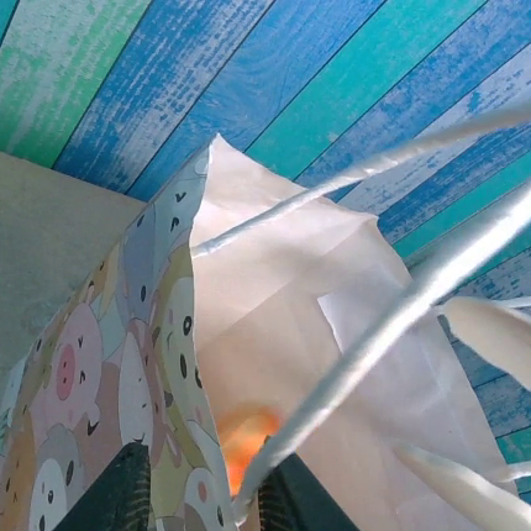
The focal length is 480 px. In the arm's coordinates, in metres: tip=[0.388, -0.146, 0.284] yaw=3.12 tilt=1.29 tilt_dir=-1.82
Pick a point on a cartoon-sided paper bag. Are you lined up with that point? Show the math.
Cartoon-sided paper bag: at (267, 309)
Spot straight below the gripper: left of the image
Offset right in the image ~ 0.111 m
Offset up in the image ~ 0.154 m
Image right, in the arm's axes = (cos(yaw), sin(yaw)) = (cos(3.12), sin(3.12)) = (-1.000, 0.022)
Image up, in the arm's axes = (-sin(yaw), cos(yaw)) = (-0.022, -1.000)
Move = offset right * image right + offset up * image up = 0.111 * (-1.000, 0.022) + 0.154 * (-0.022, -1.000) = (-0.114, -0.152) m
Goal = tip + move = (0.388, -0.146) + (-0.114, -0.152) = (0.274, -0.298) m
Length of the move = sqrt((-0.114)**2 + (-0.152)**2) = 0.190 m
Lined up (within 0.02 m)? 0.190 >= 0.02, so no
